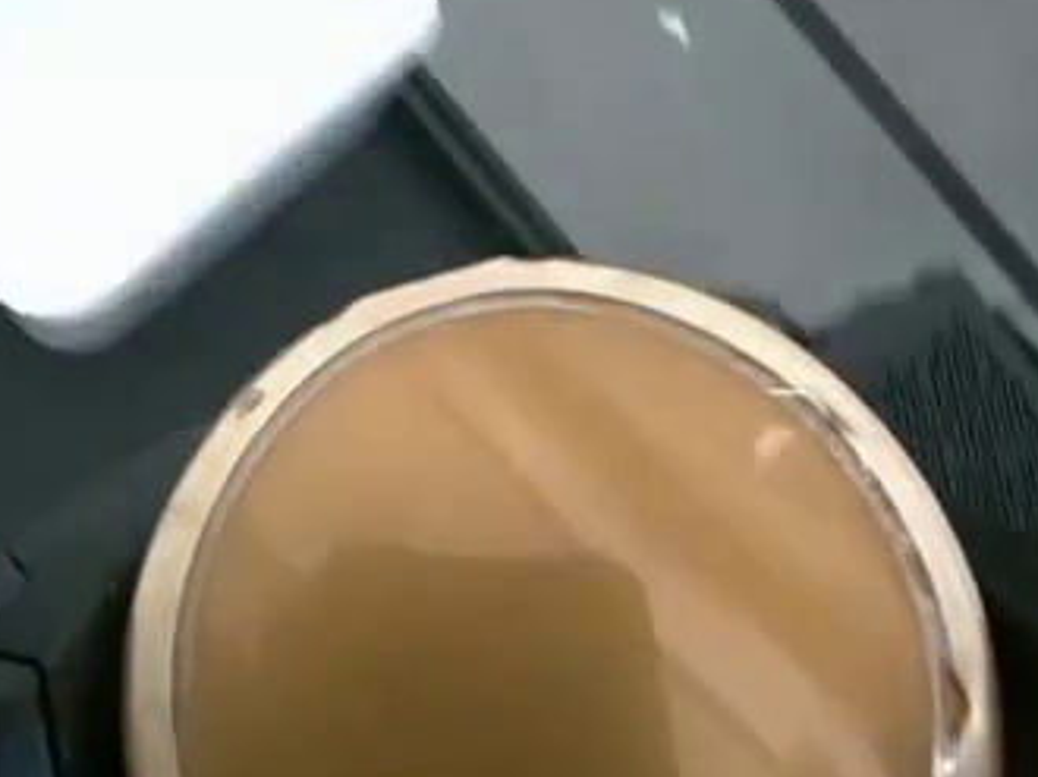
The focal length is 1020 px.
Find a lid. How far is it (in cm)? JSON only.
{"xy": [558, 605], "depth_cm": 7.4}
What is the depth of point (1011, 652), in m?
0.067
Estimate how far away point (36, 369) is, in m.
0.390
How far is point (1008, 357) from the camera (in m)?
0.873
